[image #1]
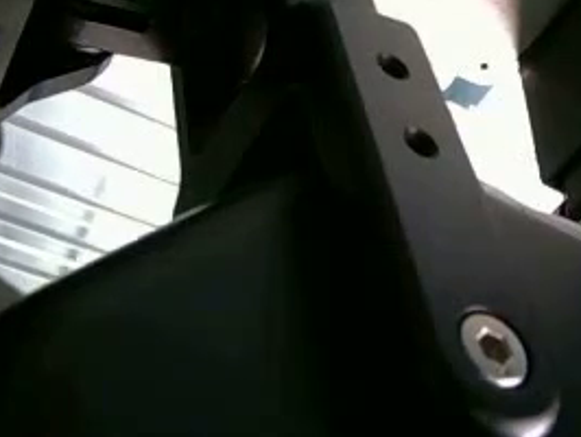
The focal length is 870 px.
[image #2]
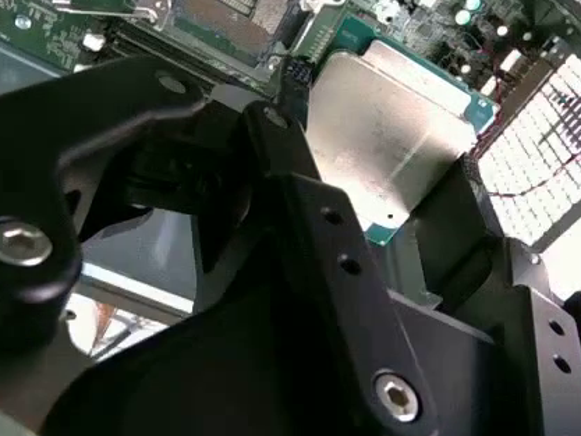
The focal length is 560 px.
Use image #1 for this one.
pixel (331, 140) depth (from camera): 85 mm
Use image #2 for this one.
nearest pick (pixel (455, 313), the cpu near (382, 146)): pixel (455, 313)
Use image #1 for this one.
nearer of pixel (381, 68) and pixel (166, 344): pixel (166, 344)
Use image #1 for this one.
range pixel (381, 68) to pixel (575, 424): 39 mm
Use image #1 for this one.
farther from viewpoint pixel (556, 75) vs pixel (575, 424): pixel (556, 75)
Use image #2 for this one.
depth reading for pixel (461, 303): 128 mm
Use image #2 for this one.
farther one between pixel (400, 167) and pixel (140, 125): pixel (400, 167)
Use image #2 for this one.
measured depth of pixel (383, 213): 160 mm
